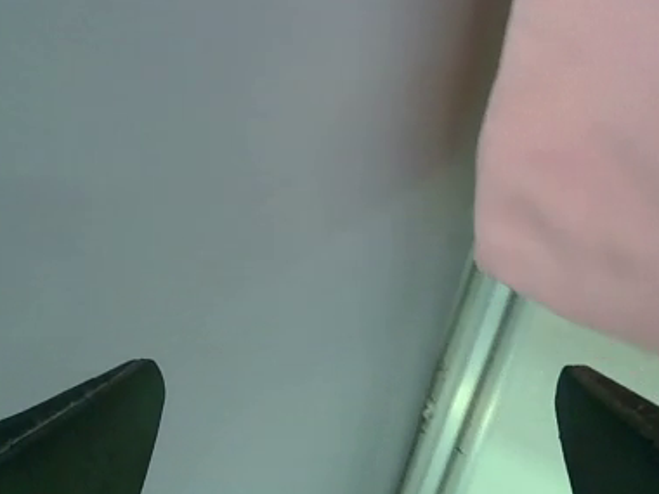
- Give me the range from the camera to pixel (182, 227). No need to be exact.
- 21 cm.
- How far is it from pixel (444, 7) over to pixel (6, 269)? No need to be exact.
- 19 cm.
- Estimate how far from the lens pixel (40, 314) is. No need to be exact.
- 18 cm.
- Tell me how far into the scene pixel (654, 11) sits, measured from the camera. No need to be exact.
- 23 cm.
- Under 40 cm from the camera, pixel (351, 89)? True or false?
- True.
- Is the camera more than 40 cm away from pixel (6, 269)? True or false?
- False.
